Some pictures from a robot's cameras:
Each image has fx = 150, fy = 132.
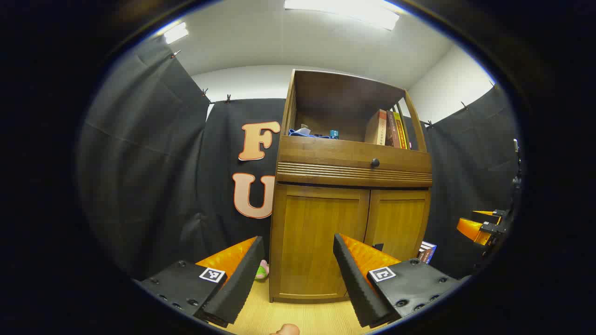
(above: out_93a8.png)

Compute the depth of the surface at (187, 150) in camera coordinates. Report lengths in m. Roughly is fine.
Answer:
roughly 0.76 m
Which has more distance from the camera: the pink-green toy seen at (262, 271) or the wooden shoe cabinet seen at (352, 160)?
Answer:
the pink-green toy
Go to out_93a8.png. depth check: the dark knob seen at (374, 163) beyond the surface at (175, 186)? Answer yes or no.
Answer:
no
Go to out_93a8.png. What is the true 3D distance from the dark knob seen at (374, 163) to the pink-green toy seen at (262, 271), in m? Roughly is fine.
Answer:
roughly 0.80 m
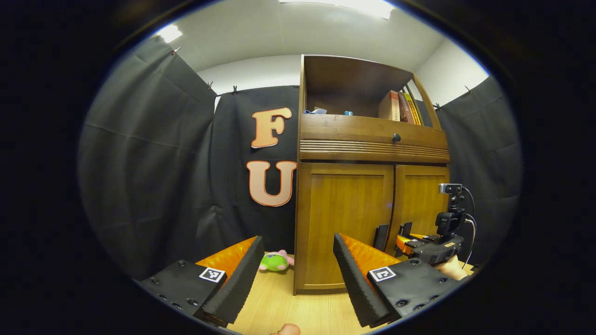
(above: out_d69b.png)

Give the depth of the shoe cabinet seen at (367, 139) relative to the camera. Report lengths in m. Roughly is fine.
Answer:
roughly 0.38 m
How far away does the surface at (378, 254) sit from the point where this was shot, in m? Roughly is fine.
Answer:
roughly 0.09 m
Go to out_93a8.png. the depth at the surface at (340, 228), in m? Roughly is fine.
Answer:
roughly 0.39 m
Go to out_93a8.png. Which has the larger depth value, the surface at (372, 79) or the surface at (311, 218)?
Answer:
the surface at (372, 79)
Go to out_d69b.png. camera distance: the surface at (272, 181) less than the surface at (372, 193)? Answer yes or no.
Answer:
no
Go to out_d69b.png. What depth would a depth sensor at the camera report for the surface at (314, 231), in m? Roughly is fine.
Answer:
roughly 0.37 m
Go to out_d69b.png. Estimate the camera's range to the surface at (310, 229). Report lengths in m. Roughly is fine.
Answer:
roughly 0.38 m
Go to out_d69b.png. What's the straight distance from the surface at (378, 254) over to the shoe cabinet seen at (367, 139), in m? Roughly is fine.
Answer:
roughly 0.37 m
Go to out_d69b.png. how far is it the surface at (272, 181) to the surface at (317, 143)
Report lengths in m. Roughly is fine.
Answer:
roughly 0.56 m
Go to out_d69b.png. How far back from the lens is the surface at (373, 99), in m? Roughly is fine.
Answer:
roughly 0.79 m
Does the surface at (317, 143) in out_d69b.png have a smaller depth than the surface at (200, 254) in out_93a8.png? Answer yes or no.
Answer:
yes
